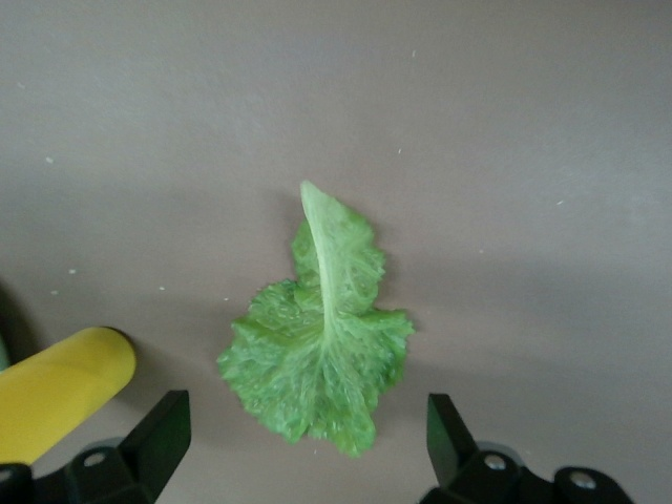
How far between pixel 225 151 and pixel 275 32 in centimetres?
7.6

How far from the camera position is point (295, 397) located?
0.853 feet

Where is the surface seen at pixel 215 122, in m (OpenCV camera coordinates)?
(-0.075, -0.080, 0.248)

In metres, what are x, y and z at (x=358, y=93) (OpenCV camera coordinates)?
(0.012, -0.095, 0.242)

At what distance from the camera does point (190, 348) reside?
273 mm

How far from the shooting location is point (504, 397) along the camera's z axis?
10.57 inches

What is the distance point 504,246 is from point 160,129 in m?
0.23

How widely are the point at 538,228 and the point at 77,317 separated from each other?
0.31 m

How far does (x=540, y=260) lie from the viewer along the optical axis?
253 mm

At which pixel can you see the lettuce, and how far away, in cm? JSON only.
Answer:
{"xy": [320, 332], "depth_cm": 24.9}

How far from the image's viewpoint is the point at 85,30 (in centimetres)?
24.2

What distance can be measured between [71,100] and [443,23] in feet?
0.75

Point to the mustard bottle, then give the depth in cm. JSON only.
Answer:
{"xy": [58, 393], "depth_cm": 20.9}

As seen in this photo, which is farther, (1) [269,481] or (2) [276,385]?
(1) [269,481]

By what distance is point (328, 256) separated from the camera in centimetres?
22.3

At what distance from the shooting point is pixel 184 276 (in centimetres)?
26.4

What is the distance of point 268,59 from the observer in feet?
0.79

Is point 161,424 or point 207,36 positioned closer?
point 161,424

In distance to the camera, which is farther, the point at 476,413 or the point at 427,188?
the point at 476,413
